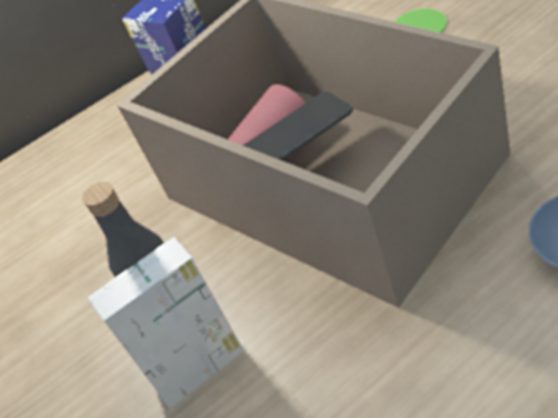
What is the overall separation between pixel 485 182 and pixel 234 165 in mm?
305

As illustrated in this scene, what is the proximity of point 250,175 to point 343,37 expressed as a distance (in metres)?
0.26

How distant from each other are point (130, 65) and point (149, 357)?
653 millimetres

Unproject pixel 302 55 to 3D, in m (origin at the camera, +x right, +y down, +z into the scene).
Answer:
(0.032, -0.215, 1.082)

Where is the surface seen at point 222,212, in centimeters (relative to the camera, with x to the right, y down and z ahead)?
(-7.0, 0.3, 98.8)

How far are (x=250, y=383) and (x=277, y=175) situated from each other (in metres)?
0.22

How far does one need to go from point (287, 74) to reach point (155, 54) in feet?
0.65

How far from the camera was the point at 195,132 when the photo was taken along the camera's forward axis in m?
0.88

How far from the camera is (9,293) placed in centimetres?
104.4

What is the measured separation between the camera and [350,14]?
0.96 metres

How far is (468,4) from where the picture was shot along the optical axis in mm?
1192

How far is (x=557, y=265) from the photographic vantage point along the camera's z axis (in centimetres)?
79.9

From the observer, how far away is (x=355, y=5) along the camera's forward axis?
4.185 feet

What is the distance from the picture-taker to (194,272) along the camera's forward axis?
77.4 centimetres

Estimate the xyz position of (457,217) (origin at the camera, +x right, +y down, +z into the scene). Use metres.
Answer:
(0.207, 0.010, 0.895)

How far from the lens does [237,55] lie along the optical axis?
106.8 cm

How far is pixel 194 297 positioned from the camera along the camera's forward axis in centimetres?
79.2
